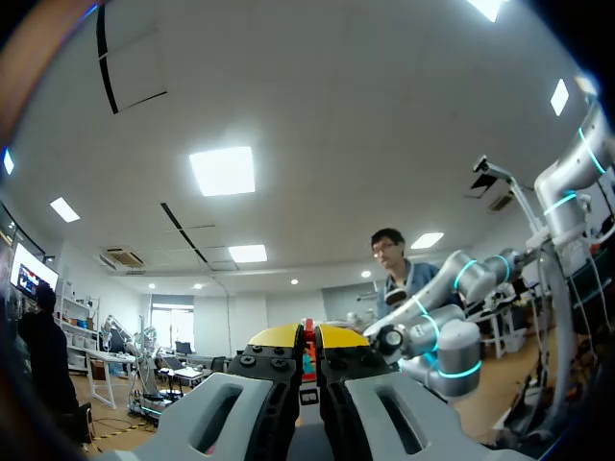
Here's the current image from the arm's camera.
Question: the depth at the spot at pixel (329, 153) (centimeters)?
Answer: 179.2 cm.

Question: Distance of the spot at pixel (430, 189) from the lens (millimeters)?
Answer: 2430 mm or so.

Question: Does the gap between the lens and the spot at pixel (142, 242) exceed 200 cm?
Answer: Yes

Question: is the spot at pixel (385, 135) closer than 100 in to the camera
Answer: Yes

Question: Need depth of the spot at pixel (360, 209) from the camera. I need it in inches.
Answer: Depth: 105.8 in.

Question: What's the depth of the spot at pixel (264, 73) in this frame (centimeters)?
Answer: Estimated at 103.2 cm.

